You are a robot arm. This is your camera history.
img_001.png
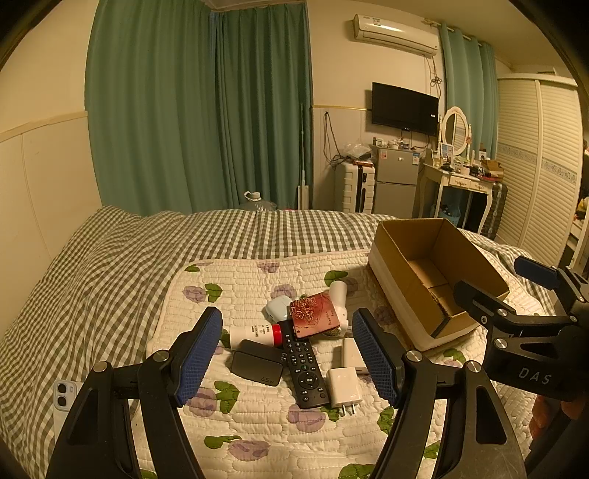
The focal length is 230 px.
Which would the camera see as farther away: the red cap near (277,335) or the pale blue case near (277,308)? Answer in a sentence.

Of the red cap near (277,335) and the pale blue case near (277,308), the more distant from the viewpoint is the pale blue case.

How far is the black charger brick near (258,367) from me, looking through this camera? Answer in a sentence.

From the lens, the black charger brick near (258,367) is about 25.2 cm away.

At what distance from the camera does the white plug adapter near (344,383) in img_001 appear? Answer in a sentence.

The estimated depth of the white plug adapter near (344,383) in img_001 from the camera is 24.3 cm.

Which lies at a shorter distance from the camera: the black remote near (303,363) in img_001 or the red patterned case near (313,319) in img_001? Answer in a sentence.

Weighing the black remote near (303,363) in img_001 against the red patterned case near (313,319) in img_001 for camera distance, the nearer is the black remote.

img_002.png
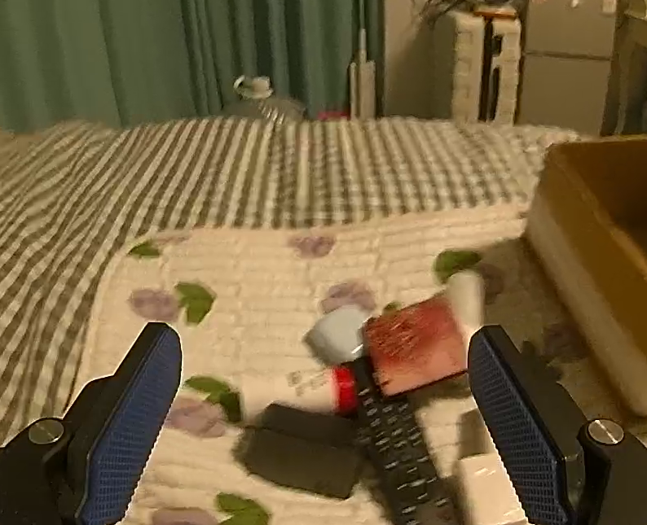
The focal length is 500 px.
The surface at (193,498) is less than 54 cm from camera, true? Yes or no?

Yes

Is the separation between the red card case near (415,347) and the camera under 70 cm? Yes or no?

Yes

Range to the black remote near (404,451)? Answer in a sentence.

From the lens, the black remote near (404,451) is about 29.6 cm away.

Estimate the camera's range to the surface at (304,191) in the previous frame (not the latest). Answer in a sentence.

The surface at (304,191) in the previous frame (not the latest) has a depth from the camera of 217.7 cm.

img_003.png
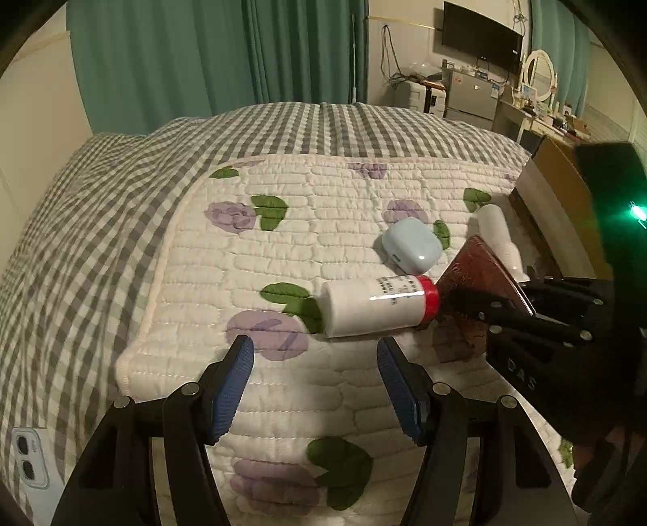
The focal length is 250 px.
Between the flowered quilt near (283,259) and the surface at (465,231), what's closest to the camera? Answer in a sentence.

Comparing the flowered quilt near (283,259) with the surface at (465,231), the nearer to the camera is the flowered quilt near (283,259).

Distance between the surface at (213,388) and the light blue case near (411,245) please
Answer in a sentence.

The surface at (213,388) and the light blue case near (411,245) sit about 16.6 cm from each other.

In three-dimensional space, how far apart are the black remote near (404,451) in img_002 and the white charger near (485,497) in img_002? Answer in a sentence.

The Euclidean distance from the black remote near (404,451) in img_002 to the white charger near (485,497) in img_002 measures 5.9 cm.

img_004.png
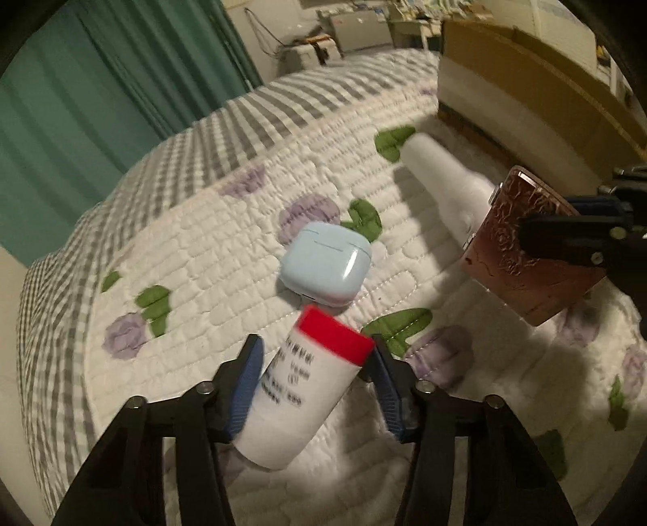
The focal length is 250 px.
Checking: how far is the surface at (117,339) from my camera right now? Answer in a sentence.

From where the picture was taken, the surface at (117,339) is about 13.4 cm away.

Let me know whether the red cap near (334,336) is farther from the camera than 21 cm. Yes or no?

No

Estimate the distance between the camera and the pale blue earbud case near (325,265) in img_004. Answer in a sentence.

The camera's distance to the pale blue earbud case near (325,265) in img_004 comes out to 13.3 cm.

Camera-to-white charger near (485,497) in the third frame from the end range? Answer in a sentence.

The white charger near (485,497) in the third frame from the end is at a depth of 26.6 cm.

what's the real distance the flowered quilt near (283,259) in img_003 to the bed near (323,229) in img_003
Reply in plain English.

Straight-line distance, the flowered quilt near (283,259) in img_003 to the bed near (323,229) in img_003: 4.5 cm.

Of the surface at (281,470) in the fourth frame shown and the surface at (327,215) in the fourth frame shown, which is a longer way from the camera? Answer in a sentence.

Of the surface at (281,470) in the fourth frame shown and the surface at (327,215) in the fourth frame shown, the camera is farther from the surface at (327,215) in the fourth frame shown.

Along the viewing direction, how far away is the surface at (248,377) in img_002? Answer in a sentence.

The surface at (248,377) in img_002 lies at roughly 32.2 cm from the camera.

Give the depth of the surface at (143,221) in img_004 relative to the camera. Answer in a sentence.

From the lens, the surface at (143,221) in img_004 is about 19.3 cm away.

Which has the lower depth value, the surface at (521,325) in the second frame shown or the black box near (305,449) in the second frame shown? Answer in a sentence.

Between the surface at (521,325) in the second frame shown and the black box near (305,449) in the second frame shown, the lens is nearest to the black box near (305,449) in the second frame shown.

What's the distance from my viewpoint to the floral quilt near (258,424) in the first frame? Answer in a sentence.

The z-distance from the camera to the floral quilt near (258,424) in the first frame is 20.1 cm.

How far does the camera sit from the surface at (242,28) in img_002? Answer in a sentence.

The surface at (242,28) in img_002 sits 204.5 cm from the camera.

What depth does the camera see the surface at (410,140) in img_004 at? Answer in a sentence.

The surface at (410,140) in img_004 appears at a camera distance of 15.0 cm.

